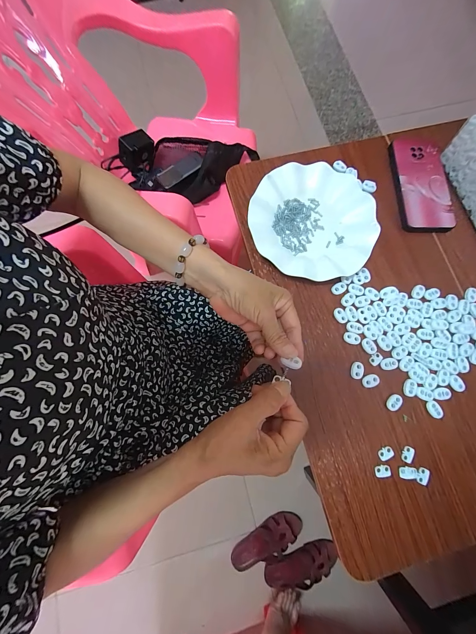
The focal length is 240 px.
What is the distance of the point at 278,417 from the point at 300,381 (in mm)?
99

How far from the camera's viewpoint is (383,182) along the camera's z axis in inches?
16.22

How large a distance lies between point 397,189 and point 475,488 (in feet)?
1.434

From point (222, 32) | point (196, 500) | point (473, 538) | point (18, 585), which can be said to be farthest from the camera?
point (196, 500)

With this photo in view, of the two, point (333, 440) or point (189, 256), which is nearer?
point (189, 256)

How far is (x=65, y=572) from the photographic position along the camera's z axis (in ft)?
0.809

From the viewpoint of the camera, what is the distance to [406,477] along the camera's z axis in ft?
0.990

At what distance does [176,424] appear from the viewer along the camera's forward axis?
0.395m

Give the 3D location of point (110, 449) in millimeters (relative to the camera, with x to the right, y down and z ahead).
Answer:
(-159, 165, 305)

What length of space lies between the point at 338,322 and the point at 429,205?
241 mm

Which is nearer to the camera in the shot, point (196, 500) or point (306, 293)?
point (306, 293)

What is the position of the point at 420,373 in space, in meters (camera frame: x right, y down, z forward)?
(0.246, 0.076, 0.330)

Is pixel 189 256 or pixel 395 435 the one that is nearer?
pixel 189 256

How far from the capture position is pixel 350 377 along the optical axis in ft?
1.097

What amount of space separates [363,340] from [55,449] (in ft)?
1.164

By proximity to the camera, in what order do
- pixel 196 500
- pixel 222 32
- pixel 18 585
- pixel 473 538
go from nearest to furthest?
pixel 18 585
pixel 473 538
pixel 222 32
pixel 196 500

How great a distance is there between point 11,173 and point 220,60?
0.599 meters

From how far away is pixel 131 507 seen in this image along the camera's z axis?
9.47 inches

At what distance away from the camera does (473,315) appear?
1.153ft

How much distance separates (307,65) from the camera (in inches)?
46.81

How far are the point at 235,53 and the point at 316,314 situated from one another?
639mm

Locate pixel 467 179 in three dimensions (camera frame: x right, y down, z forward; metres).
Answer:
(0.358, -0.215, 0.382)

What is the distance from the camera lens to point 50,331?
0.620 feet
